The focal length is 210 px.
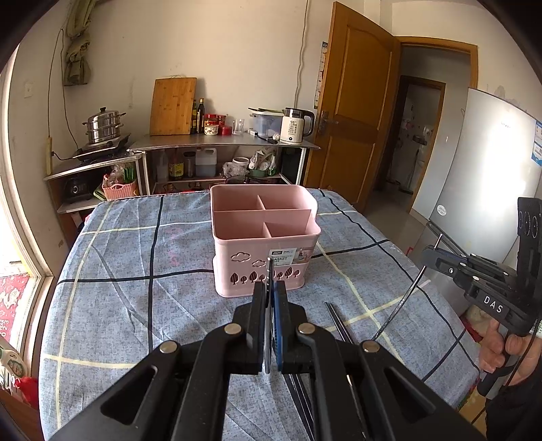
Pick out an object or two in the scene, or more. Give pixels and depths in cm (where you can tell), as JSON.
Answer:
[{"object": "blue checked tablecloth", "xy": [135, 271], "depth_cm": 30.6}, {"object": "pink basket", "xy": [264, 234]}, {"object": "metal chopstick", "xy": [269, 271]}]

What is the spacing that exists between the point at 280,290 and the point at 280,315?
0.070 ft

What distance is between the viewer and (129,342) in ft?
0.673

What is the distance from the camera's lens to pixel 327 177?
1.612 meters

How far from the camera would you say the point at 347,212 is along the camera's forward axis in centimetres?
58.6

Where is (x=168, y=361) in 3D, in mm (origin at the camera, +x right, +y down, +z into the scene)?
(-35, 44, 57)

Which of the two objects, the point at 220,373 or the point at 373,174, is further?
the point at 373,174

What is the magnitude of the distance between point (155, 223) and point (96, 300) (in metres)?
0.233

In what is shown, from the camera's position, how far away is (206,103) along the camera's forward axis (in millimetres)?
1276

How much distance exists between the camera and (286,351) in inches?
2.83

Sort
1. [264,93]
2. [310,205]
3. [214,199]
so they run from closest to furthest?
1. [214,199]
2. [310,205]
3. [264,93]

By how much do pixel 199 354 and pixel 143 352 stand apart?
22.3 cm

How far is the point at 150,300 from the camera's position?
0.885 feet

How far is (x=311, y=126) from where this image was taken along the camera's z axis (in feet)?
3.929

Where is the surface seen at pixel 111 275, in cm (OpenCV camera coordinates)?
(-27.4, 7.4, 28.6)

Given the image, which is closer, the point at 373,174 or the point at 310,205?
the point at 310,205

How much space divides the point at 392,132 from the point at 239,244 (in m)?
3.435

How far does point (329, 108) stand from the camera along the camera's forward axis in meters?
1.256
